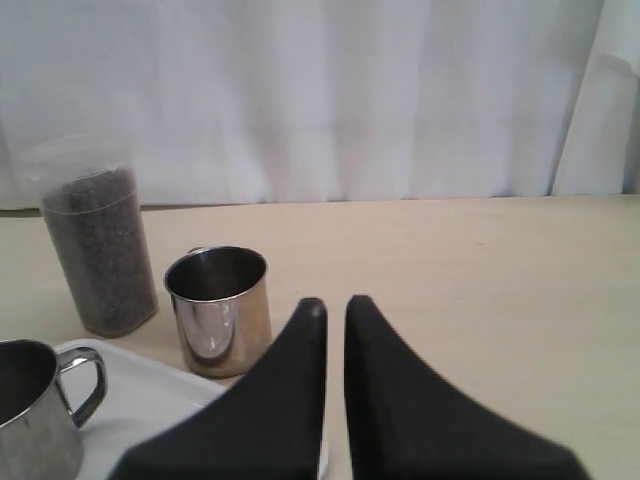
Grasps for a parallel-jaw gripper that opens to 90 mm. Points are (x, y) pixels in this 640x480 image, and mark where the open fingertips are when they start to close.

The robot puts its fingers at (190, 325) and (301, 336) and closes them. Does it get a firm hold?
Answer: No

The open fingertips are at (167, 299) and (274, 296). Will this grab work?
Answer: Yes

